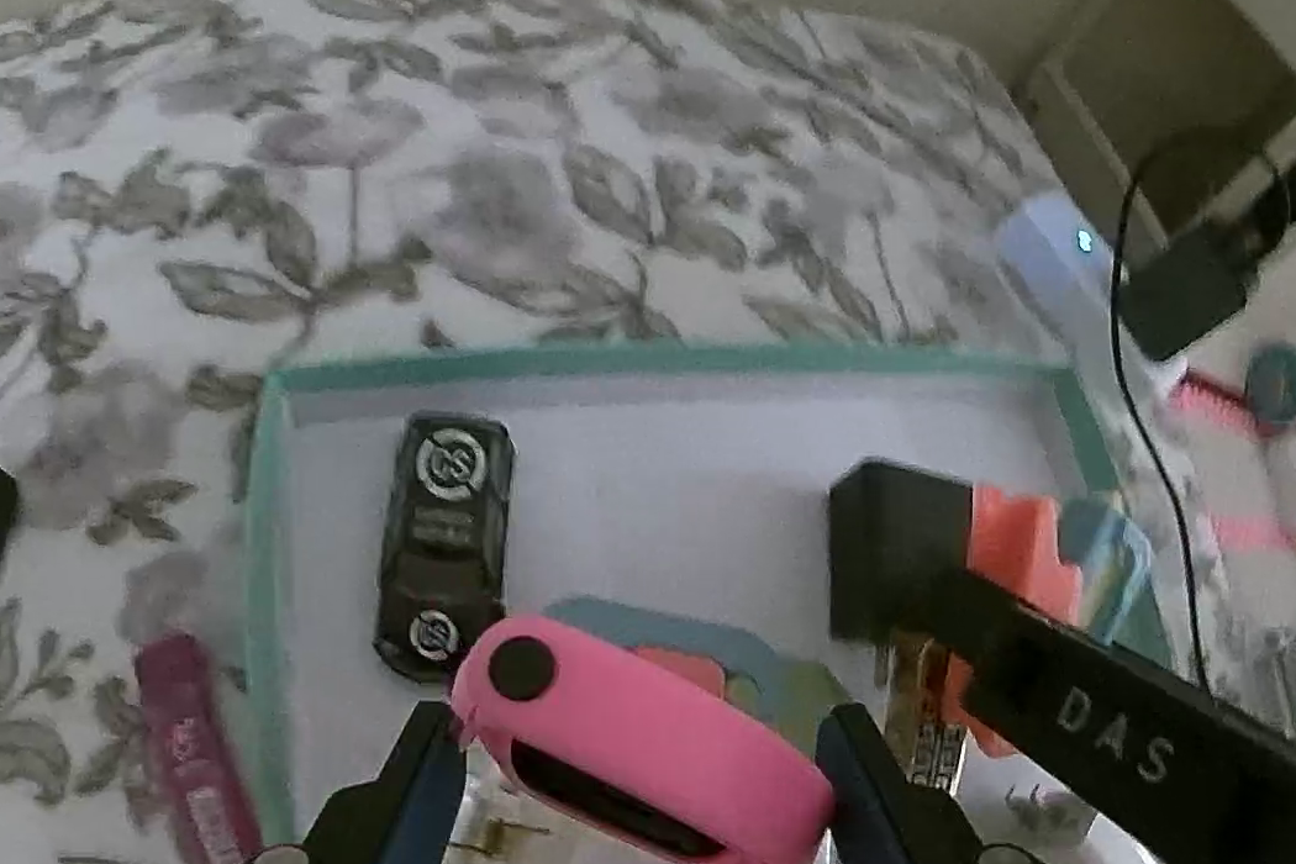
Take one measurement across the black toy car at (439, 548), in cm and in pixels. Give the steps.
Actual span ≈ 3.2 cm
Edges: (381, 545), (504, 553)
Span in pixels = √((504 − 381)² + (553 − 545)²) = 123 px
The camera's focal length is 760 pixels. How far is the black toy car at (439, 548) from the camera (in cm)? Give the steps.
Depth = focal length × actual span ÷ span in pixels = 760 × 3.2 ÷ 123 = 19.8 cm
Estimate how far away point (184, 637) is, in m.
0.18
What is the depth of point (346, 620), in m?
0.20
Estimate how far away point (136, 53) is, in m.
0.26
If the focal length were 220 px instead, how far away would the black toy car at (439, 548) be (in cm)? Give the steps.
Depth = focal length × actual span ÷ span in pixels = 220 × 3.2 ÷ 123 = 5.7 cm
